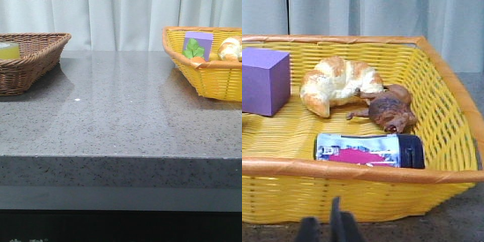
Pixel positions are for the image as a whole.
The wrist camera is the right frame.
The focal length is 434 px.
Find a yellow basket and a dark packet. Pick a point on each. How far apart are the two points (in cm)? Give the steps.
Yellow basket: pixel (279, 185), depth: about 26.5 cm
Dark packet: pixel (371, 150), depth: about 31.0 cm
Offset in the image plane: about 6.4 cm
Depth offset = 31.0 - 26.5 = 4.5 cm
Total distance = sqrt(offset in the image plane^2 + depth offset^2) = sqrt(6.4^2 + 4.5^2) = 7.8 cm
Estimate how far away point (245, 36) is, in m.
0.610
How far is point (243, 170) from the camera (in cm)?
25.6
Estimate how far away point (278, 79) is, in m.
0.507
